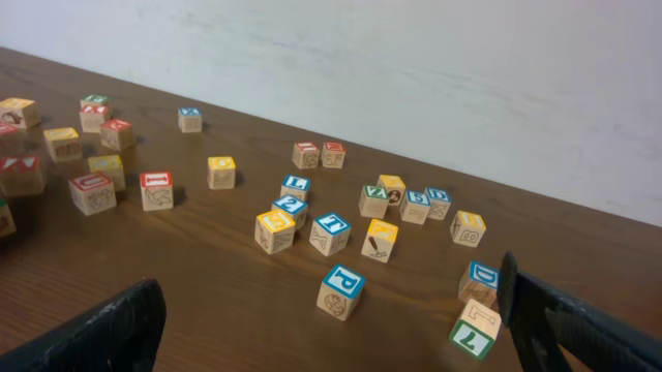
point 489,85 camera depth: 535 mm
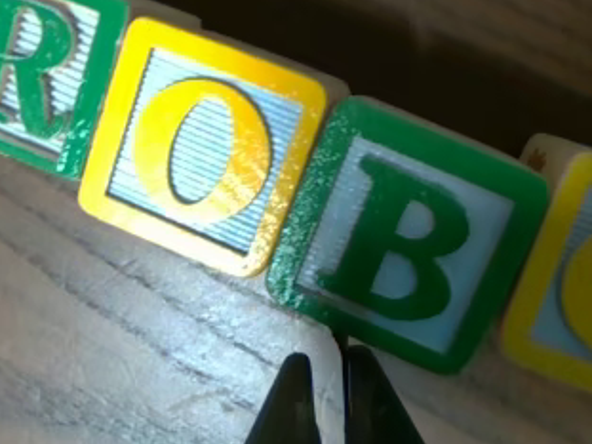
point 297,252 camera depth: 85 mm
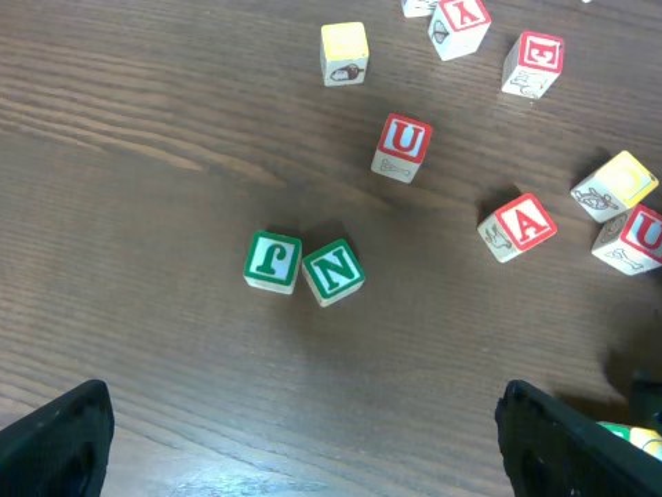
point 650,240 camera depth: 285 mm
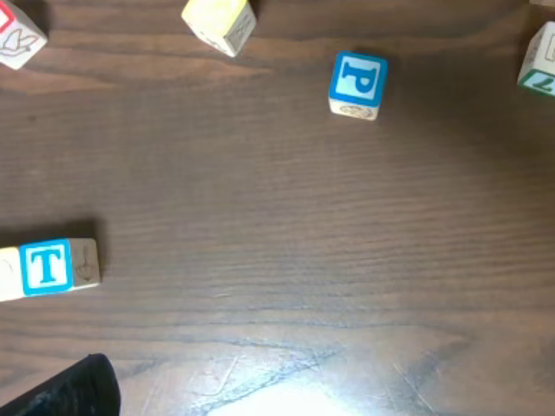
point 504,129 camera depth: 282 mm
